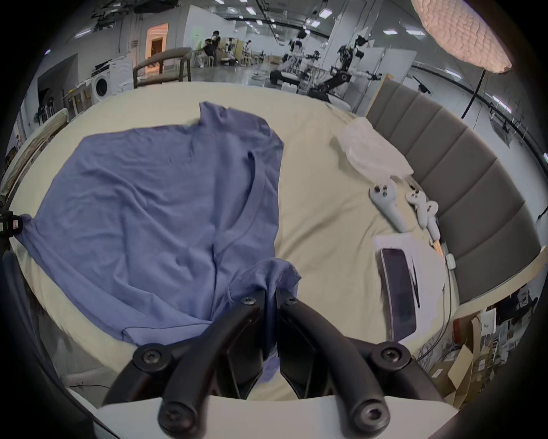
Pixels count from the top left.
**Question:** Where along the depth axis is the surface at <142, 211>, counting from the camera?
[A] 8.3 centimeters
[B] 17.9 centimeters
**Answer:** B

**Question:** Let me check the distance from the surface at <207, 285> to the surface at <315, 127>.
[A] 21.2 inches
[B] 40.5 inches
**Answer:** A

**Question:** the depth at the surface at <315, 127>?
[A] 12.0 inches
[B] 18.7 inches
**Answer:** B

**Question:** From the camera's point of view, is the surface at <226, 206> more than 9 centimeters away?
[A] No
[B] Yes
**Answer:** B

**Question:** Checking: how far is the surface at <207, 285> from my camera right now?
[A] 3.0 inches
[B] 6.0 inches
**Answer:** B

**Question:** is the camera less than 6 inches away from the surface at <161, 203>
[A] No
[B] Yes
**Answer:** A

